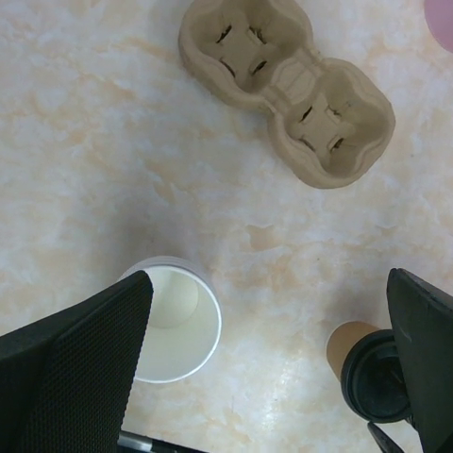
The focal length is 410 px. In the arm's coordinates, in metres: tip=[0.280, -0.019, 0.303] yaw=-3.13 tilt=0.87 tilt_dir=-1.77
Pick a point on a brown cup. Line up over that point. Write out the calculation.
Brown cup: at (338, 340)
Going straight down, the gripper lands at: (203, 237)
Gap right in the image ≈ 0.139 m
Gap up in the image ≈ -0.109 m
Image right, in the arm's axes = (cos(yaw), sin(yaw)) = (cos(-3.13), sin(-3.13)) = (-1.000, -0.012)
Image up, in the arm's axes = (-sin(yaw), cos(yaw)) = (0.012, -1.000)
Move = gap right × image right + gap up × image up = 0.139 × (-1.000, -0.012) + (-0.109) × (0.012, -1.000) = (-0.140, 0.107) m
Target = tip + move = (0.280, -0.019) + (-0.140, 0.107) = (0.140, 0.088) m
Distance to move = √((-0.140)² + 0.107²) = 0.176 m
Lined up before the move (within 0.02 m)? 0.176 ≥ 0.02, so no
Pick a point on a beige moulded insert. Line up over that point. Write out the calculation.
Beige moulded insert: at (252, 57)
Going straight down, the gripper lands at: (203, 237)
Gap right in the image ≈ 0.045 m
Gap up in the image ≈ 0.178 m
Image right, in the arm's axes = (cos(yaw), sin(yaw)) = (cos(-3.13), sin(-3.13)) = (-1.000, -0.012)
Image up, in the arm's axes = (-sin(yaw), cos(yaw)) = (0.012, -1.000)
Move = gap right × image right + gap up × image up = 0.045 × (-1.000, -0.012) + 0.178 × (0.012, -1.000) = (-0.043, -0.179) m
Target = tip + move = (0.280, -0.019) + (-0.043, -0.179) = (0.237, -0.198) m
Distance to move = √((-0.043)² + (-0.179)²) = 0.184 m
Lined up before the move (within 0.02 m)? 0.184 ≥ 0.02, so no
